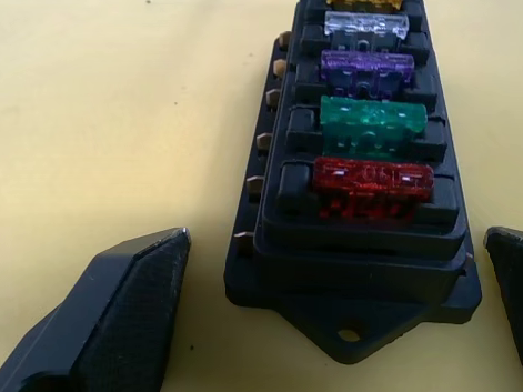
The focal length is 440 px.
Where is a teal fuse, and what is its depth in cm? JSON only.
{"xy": [359, 128], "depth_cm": 8.8}
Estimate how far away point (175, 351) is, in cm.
8.8
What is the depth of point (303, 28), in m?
0.122
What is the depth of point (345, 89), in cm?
10.4
